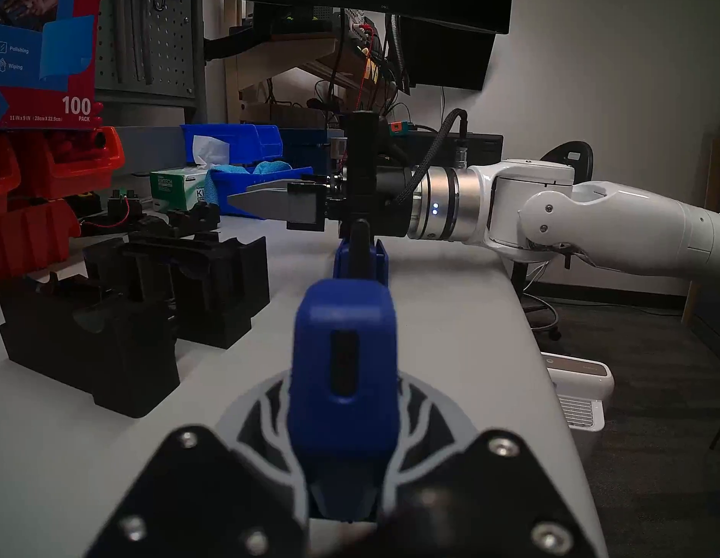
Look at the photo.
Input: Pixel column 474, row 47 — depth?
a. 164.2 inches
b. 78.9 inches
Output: b
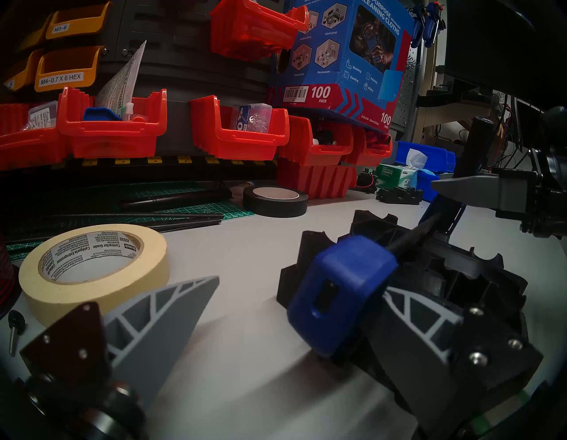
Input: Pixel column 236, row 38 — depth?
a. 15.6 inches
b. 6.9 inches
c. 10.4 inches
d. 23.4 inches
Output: c
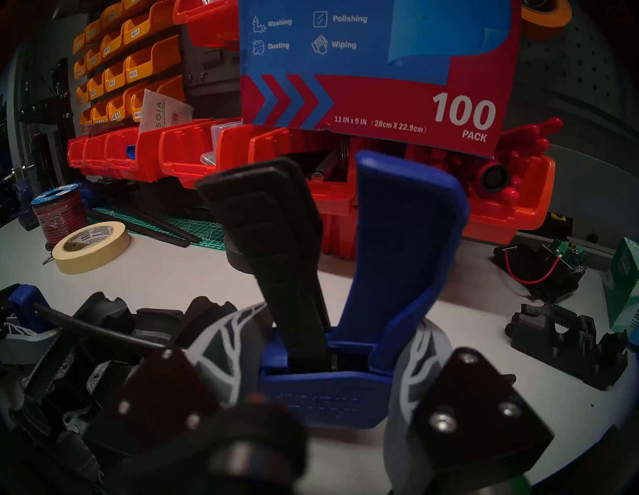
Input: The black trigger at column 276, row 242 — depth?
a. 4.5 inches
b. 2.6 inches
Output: b
